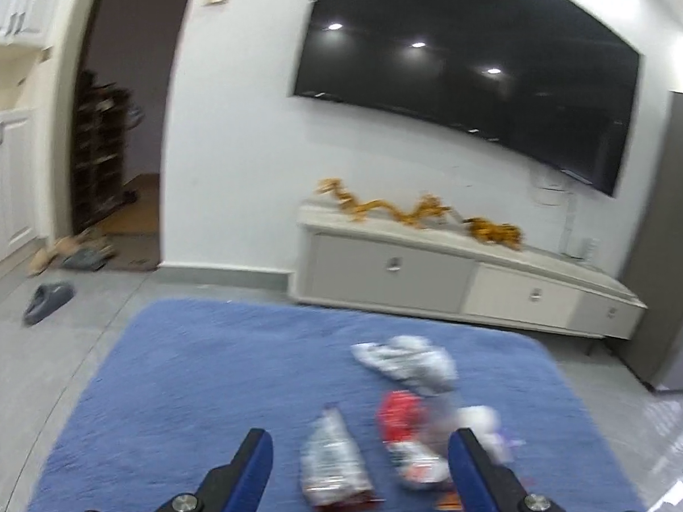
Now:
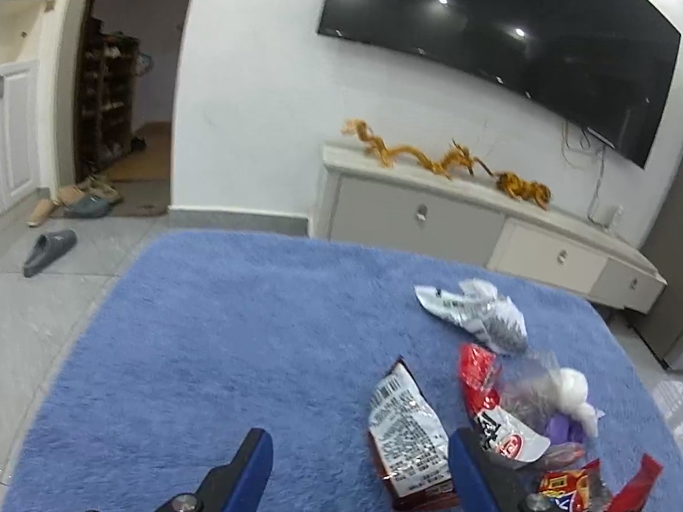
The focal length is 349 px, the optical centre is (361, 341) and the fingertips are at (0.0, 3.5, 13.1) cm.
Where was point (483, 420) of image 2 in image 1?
[398, 450]
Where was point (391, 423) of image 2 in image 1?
[323, 454]
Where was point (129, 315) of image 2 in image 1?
[123, 372]
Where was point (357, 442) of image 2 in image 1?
[298, 468]
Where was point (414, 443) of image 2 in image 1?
[339, 470]
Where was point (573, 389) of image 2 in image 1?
[480, 422]
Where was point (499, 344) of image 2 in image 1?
[429, 387]
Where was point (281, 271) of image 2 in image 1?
[247, 334]
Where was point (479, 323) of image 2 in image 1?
[407, 371]
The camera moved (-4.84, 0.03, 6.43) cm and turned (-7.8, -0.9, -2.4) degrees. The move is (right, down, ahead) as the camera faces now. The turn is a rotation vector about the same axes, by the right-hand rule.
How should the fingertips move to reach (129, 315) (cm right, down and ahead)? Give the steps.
In image 1: (123, 372)
Lens distortion: too large to triangulate
Depth by eye ≈ 23.9 cm
Right of the camera ≈ -18.9 cm
Down from the camera ≈ -2.2 cm
From the fingertips = (right, down, depth) - fingertips = (-18.9, -2.2, 23.9) - (0.0, 3.5, 13.1) = (-18.9, -5.7, 10.8) cm
Between the fingers? no
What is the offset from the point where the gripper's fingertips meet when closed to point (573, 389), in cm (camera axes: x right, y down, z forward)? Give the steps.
In image 1: (480, 422)
Lens distortion: too large to triangulate
Depth by eye ≈ 20.4 cm
Right of the camera ≈ 14.4 cm
Down from the camera ≈ 3.2 cm
From the fingertips = (right, down, depth) - fingertips = (14.4, 3.2, 20.4) - (0.0, 3.5, 13.1) = (14.4, -0.3, 7.3) cm
Between the fingers? no
